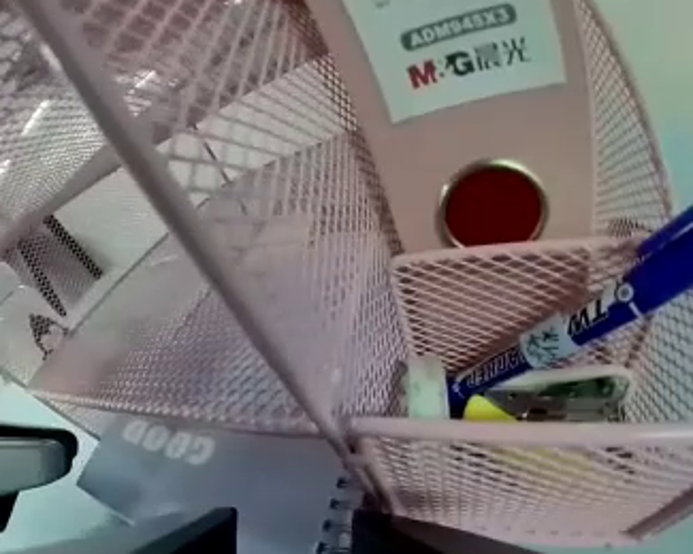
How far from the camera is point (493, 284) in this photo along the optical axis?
97 millimetres

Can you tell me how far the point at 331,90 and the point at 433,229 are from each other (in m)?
0.048

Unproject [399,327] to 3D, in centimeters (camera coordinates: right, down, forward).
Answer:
(1.9, 1.7, 11.1)

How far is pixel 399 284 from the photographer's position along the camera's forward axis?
106 millimetres

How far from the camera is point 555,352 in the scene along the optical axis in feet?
0.273

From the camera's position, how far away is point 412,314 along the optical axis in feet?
0.366

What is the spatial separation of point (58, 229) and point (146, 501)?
3.036 ft

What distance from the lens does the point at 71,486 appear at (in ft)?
0.520

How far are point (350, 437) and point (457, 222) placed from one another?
0.218 ft

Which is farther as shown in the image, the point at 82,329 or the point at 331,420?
the point at 82,329

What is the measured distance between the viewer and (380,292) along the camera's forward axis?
9.8cm

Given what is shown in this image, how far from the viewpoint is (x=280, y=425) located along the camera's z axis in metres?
0.064

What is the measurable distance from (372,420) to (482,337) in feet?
0.223

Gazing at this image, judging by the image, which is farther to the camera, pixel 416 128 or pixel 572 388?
pixel 572 388

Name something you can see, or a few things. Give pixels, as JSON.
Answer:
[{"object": "blue pen", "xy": [630, 301]}]

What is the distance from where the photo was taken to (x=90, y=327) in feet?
0.554

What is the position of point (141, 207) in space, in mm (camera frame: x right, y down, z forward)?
(-464, -182, 664)

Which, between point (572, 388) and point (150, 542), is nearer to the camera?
point (150, 542)
